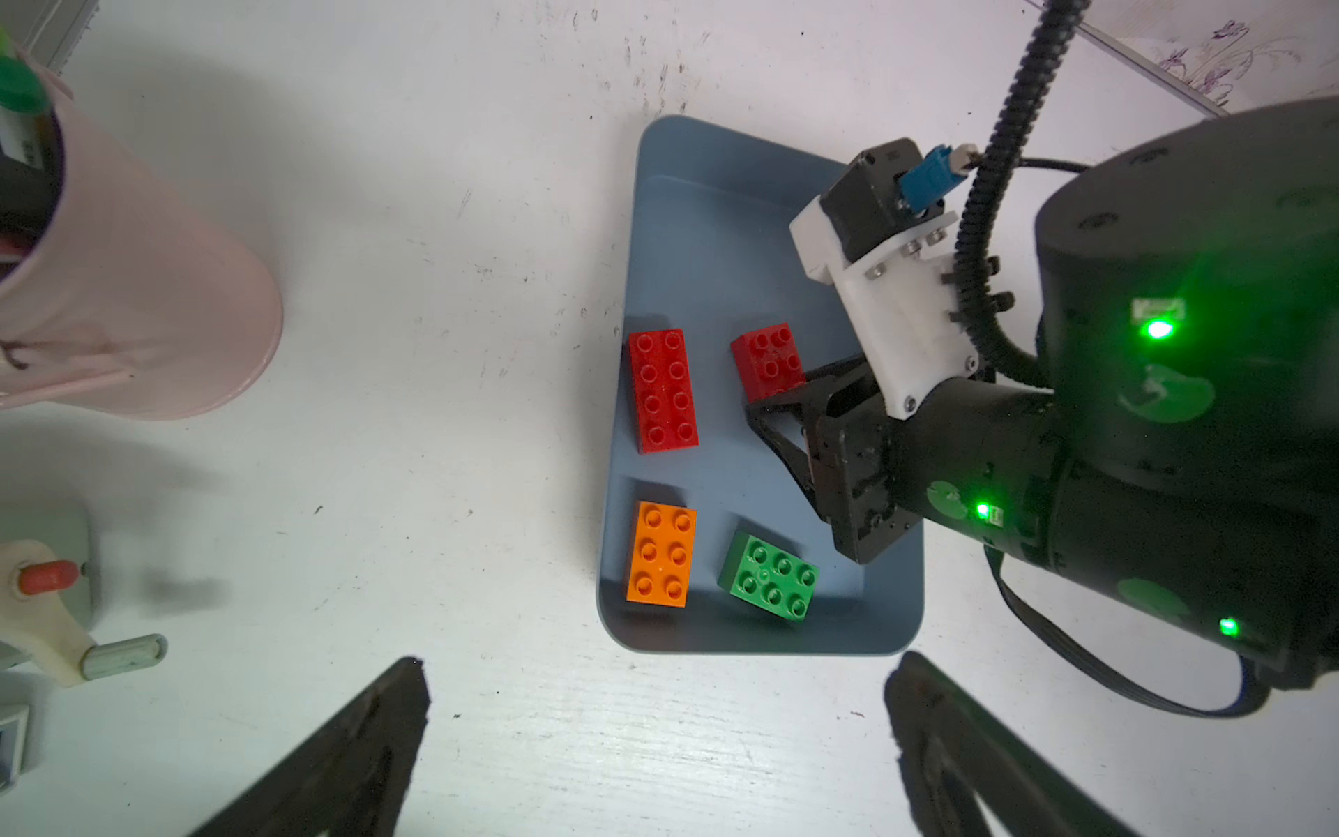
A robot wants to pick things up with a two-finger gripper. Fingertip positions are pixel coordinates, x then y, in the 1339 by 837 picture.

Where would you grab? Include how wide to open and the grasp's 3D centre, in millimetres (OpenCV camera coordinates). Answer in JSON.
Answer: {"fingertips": [[609, 544], [700, 556]], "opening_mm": 53, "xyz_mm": [-3, 72, 262]}

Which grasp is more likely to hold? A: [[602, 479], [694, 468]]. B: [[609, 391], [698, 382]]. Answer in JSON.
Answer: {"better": "B", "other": "slips"}

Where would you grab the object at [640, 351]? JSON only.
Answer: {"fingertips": [[611, 400], [699, 391]]}

